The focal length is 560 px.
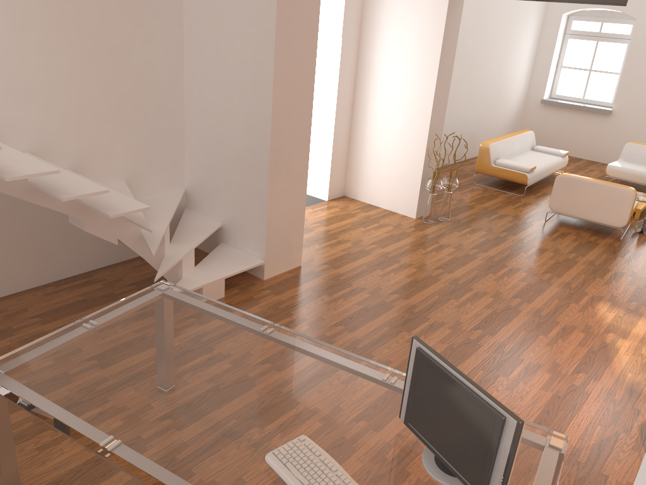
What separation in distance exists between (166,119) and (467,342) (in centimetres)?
322

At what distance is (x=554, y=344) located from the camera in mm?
4395

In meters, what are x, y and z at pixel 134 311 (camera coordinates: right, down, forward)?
(-0.98, 0.35, 2.90)

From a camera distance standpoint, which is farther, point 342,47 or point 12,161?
point 342,47

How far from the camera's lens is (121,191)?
182 inches

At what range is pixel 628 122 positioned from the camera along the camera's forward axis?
410 inches

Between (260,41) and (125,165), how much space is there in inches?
63.0

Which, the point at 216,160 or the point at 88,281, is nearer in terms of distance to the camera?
the point at 88,281

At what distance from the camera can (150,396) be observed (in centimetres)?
229

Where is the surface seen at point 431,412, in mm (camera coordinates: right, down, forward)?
(393, 614, 2020)

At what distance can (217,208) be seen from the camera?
5.19 metres

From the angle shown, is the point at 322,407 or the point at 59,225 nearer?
the point at 322,407

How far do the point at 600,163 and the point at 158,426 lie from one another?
10748 mm

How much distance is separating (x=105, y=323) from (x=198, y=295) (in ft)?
1.71

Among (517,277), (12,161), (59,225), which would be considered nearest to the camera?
(12,161)

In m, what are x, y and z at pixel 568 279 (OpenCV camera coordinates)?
(2.45, 0.37, 5.58)

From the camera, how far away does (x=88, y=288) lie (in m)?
4.61

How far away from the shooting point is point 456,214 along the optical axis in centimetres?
720

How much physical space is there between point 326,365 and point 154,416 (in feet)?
2.61

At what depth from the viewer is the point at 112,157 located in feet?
15.6

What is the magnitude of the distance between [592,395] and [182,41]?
169 inches

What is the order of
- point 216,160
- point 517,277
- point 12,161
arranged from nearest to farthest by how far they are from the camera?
1. point 12,161
2. point 216,160
3. point 517,277

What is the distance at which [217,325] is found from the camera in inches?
112
